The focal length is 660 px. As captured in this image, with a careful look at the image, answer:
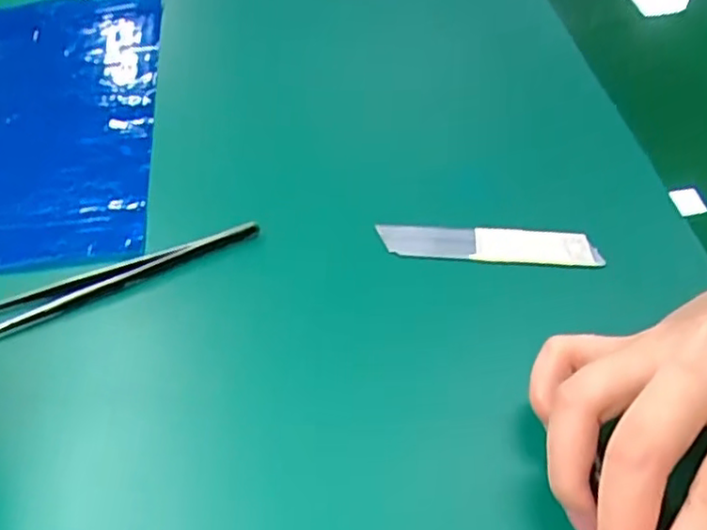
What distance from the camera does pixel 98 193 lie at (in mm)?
333

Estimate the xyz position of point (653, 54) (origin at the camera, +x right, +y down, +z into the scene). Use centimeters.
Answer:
(21.9, -15.3, 46.9)

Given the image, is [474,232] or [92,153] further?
[92,153]

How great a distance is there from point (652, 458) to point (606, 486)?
0.016 meters

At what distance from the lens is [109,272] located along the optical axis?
288 millimetres

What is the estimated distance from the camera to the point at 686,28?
1.543ft

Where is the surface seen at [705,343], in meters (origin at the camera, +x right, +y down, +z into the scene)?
(0.104, 0.023, 0.189)

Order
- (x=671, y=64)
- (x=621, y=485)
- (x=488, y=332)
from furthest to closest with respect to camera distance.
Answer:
1. (x=488, y=332)
2. (x=671, y=64)
3. (x=621, y=485)

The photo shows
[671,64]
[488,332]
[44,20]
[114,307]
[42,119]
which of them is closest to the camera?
[114,307]

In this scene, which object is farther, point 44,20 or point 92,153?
point 44,20

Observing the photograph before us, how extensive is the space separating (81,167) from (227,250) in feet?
0.331

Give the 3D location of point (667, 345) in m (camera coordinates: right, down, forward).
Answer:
(0.098, 0.025, 0.201)

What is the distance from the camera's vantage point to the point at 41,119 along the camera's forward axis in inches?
14.26

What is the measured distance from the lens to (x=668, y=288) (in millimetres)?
606

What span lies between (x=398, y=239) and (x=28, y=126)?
0.214 metres

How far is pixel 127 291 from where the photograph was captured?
0.291m

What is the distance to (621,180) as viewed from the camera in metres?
0.543

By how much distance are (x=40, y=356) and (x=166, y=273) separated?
2.43 inches

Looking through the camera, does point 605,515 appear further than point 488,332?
No

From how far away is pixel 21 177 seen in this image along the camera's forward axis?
345 mm

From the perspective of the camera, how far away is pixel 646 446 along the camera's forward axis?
0.582 ft

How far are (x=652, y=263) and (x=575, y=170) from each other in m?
0.141
